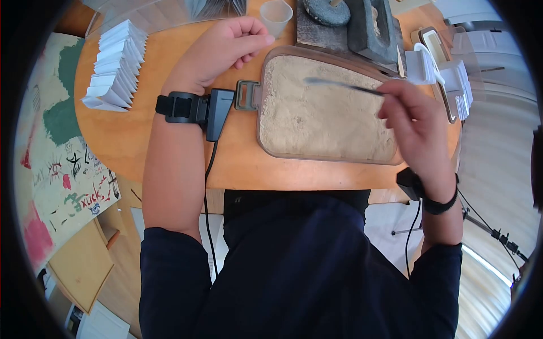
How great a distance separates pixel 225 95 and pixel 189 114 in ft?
0.167

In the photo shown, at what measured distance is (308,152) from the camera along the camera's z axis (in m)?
0.264

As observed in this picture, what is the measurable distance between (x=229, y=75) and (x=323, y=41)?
0.147 meters

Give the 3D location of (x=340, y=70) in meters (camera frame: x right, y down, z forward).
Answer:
(0.100, -0.165, 0.243)

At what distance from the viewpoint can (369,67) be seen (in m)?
0.240

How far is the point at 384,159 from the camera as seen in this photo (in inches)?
11.75

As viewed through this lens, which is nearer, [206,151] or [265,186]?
[206,151]

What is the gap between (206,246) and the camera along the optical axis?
311 millimetres

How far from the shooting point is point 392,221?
1258 millimetres

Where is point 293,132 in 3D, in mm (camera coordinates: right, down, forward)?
(20, -56, 259)

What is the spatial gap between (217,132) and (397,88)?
0.218 metres

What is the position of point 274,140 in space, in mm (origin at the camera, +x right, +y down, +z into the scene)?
(-8, -44, 254)

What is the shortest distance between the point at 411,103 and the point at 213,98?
220 mm

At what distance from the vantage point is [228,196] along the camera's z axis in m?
0.412

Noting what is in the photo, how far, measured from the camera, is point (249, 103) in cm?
20.8

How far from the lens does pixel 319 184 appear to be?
0.975 feet

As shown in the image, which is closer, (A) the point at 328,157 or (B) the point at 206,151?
(B) the point at 206,151

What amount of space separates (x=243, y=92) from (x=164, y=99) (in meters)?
0.099

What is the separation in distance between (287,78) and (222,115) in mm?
109

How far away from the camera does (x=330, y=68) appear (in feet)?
0.783
